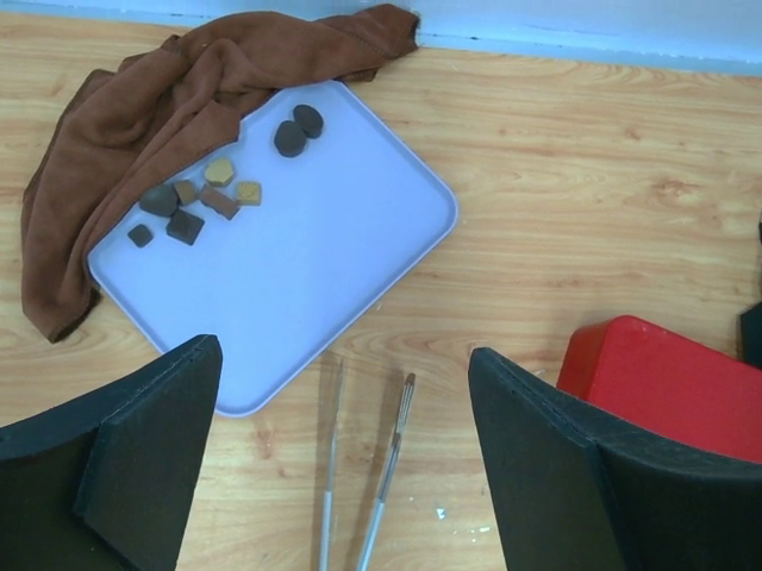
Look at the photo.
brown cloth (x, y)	(177, 95)
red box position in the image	(691, 387)
